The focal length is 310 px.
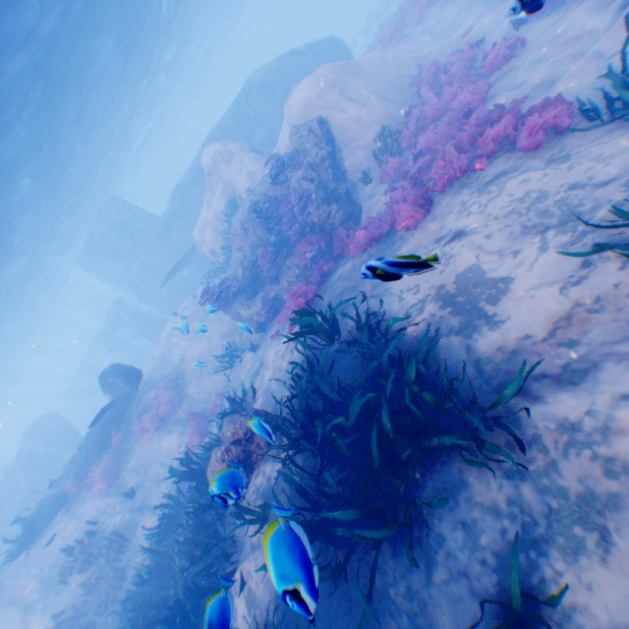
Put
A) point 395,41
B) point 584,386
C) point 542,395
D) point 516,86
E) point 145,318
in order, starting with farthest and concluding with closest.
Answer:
1. point 145,318
2. point 395,41
3. point 516,86
4. point 542,395
5. point 584,386

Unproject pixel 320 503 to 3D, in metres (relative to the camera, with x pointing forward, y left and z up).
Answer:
(5.42, -0.11, -3.26)

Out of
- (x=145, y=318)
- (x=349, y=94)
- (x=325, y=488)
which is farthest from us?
(x=145, y=318)

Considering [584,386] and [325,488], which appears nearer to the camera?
[584,386]

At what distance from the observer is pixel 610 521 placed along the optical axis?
3.23 meters

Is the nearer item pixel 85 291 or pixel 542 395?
pixel 542 395

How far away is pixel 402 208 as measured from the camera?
25.9ft

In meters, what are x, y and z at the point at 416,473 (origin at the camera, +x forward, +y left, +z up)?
(4.59, -1.48, -2.31)

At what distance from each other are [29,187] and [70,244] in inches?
709

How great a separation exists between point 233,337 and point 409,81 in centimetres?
1386

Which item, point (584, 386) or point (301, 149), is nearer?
point (584, 386)

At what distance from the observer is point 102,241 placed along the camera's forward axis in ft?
98.9

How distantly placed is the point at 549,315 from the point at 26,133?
880 inches

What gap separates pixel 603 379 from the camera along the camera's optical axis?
376cm

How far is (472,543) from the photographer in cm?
389

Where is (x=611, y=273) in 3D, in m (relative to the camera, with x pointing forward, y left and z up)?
(4.25, -4.02, 0.55)

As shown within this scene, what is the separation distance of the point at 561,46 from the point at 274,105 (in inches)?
733

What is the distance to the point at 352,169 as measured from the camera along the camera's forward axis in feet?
43.1

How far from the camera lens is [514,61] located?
31.3 ft

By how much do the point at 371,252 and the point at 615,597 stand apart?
295 inches

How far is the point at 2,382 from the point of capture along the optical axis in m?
45.1

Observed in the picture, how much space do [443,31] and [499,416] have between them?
1731cm

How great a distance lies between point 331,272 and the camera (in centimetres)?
1057
